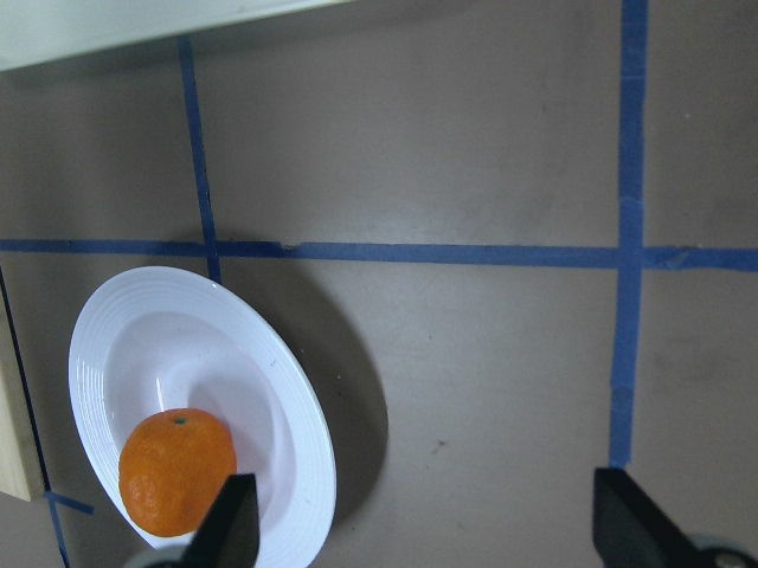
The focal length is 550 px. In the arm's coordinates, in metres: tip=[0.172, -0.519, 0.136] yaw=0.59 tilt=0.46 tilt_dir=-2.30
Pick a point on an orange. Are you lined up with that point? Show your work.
Orange: at (178, 460)
Going straight down, the gripper lands at: (520, 351)
Offset right in the image ≈ -0.189 m
Offset up in the image ≈ -0.078 m
Image right, in the arm's axes = (cos(yaw), sin(yaw)) = (cos(0.59), sin(0.59)) = (0.831, 0.556)
Image up, in the arm's axes = (-sin(yaw), cos(yaw)) = (-0.556, 0.831)
Move = offset right * image right + offset up * image up = -0.189 * (0.831, 0.556) + (-0.078) * (-0.556, 0.831) = (-0.114, -0.170) m
Goal = tip + move = (0.172, -0.519) + (-0.114, -0.170) = (0.058, -0.689) m
Length of the move = sqrt((-0.114)^2 + (-0.170)^2) = 0.205 m
Lined up (within 0.02 m)? 0.205 >= 0.02, so no
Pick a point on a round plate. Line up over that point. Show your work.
Round plate: at (164, 340)
Going straight down, the gripper lands at: (520, 351)
Offset right in the image ≈ -0.233 m
Offset up in the image ≈ -0.020 m, after correcting for the viewing angle (in raw pixels, the point is above the landing spot)
Image right, in the arm's axes = (cos(yaw), sin(yaw)) = (cos(0.59), sin(0.59)) = (0.831, 0.556)
Image up, in the arm's axes = (-sin(yaw), cos(yaw)) = (-0.556, 0.831)
Move = offset right * image right + offset up * image up = -0.233 * (0.831, 0.556) + (-0.020) * (-0.556, 0.831) = (-0.183, -0.146) m
Goal = tip + move = (0.172, -0.519) + (-0.183, -0.146) = (-0.011, -0.665) m
Length of the move = sqrt((-0.183)^2 + (-0.146)^2) = 0.234 m
Lined up before the move (within 0.02 m)? 0.234 >= 0.02, so no
